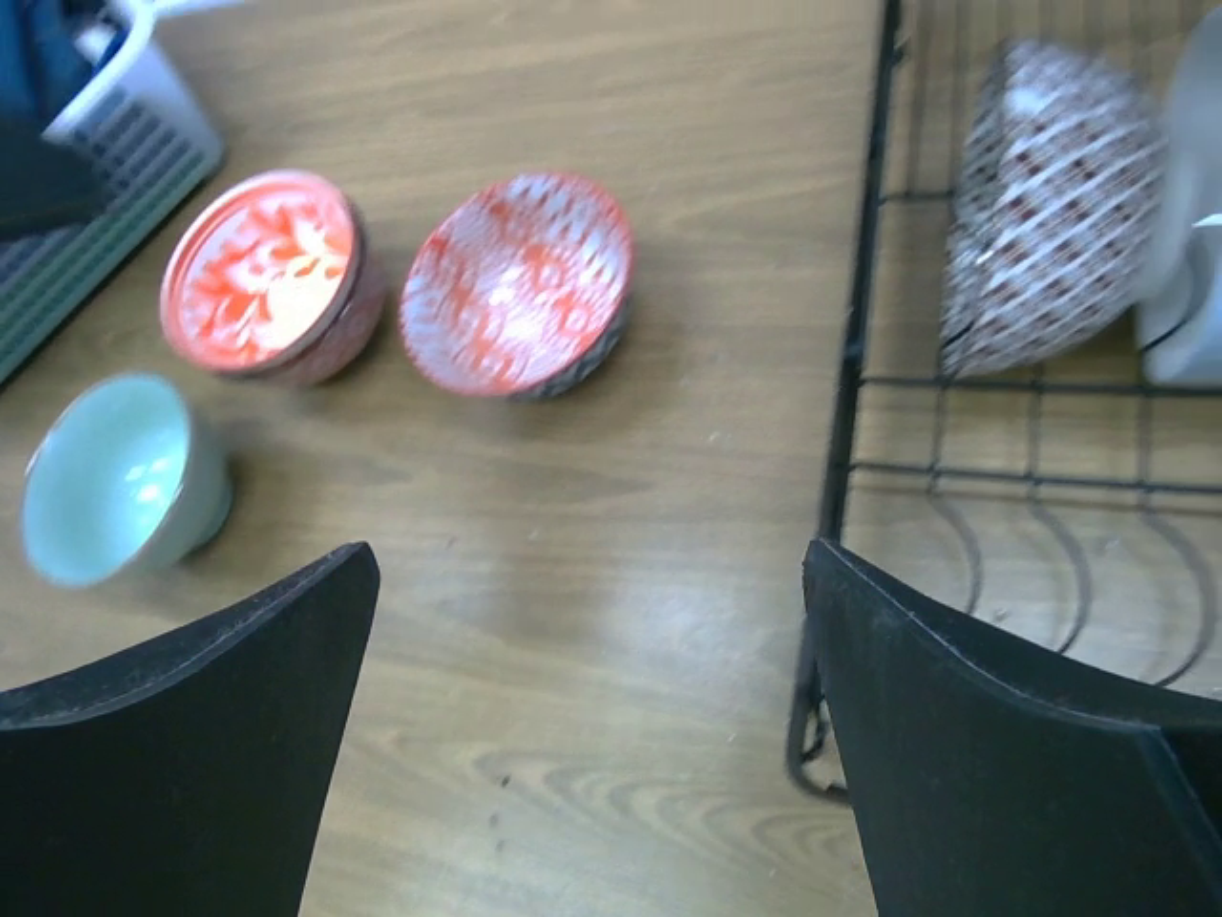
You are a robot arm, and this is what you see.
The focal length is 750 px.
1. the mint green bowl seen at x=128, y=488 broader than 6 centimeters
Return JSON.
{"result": true}
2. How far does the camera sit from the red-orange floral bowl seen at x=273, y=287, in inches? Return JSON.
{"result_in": 17.2}
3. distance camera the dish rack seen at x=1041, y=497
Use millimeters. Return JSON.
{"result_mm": 294}
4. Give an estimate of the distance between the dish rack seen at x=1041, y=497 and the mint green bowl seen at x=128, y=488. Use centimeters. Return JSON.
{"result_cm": 47.1}
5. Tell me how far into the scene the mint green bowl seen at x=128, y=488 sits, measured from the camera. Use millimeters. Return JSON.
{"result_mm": 430}
